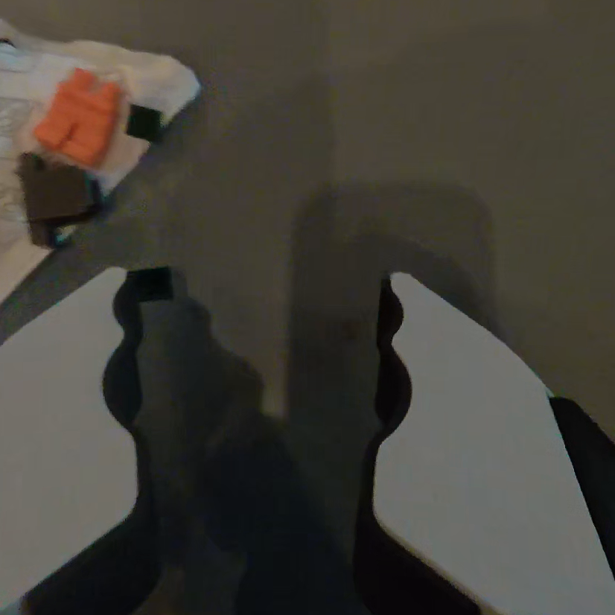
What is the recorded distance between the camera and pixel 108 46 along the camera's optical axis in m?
0.158

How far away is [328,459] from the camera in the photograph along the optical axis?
14.6 centimetres

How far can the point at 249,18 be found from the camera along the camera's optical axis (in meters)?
0.161

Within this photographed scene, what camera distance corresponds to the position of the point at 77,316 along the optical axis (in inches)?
4.14

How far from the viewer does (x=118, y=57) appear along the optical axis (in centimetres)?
15.7

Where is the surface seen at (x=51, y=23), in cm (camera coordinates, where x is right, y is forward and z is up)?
(-7.1, 16.2, 7.8)

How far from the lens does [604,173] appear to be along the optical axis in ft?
0.502

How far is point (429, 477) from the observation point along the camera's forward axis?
0.079m

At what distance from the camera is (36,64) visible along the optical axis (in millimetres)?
151

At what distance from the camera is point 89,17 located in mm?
162
